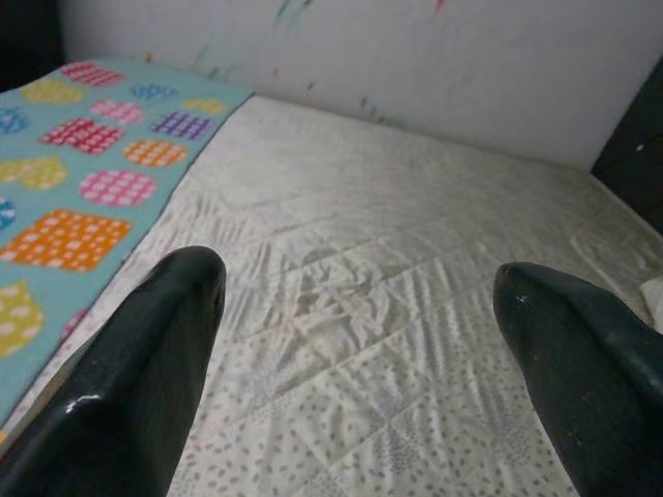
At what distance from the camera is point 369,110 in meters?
1.418

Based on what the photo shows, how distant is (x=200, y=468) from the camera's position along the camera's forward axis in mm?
416

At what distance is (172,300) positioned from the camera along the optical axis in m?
0.073

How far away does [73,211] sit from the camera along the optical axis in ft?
2.264

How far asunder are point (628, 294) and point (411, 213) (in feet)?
1.613

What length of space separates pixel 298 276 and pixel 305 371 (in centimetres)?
18.5

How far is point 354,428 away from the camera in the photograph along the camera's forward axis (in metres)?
0.489

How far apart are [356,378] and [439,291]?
0.264m

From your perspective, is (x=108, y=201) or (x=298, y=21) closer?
(x=108, y=201)

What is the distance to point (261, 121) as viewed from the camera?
1186 mm

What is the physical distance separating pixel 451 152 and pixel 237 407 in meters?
1.114

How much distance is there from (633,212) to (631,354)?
1.497 metres

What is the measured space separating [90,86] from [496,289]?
1263mm

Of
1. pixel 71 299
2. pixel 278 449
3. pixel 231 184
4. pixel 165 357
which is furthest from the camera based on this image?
pixel 231 184

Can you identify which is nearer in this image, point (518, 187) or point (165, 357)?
point (165, 357)

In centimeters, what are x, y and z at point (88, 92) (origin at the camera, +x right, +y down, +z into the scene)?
(-62.9, -40.0, 104.8)

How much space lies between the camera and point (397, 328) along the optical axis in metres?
0.639

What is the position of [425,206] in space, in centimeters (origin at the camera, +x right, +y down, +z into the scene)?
(20.8, -10.4, 99.3)

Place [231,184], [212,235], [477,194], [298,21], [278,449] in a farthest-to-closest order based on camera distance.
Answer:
[298,21] → [477,194] → [231,184] → [212,235] → [278,449]

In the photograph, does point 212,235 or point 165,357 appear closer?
point 165,357

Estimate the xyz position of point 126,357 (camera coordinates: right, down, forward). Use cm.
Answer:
(-3.0, 1.5, 6.0)

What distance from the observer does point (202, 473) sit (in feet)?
1.354

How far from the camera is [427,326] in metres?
0.658
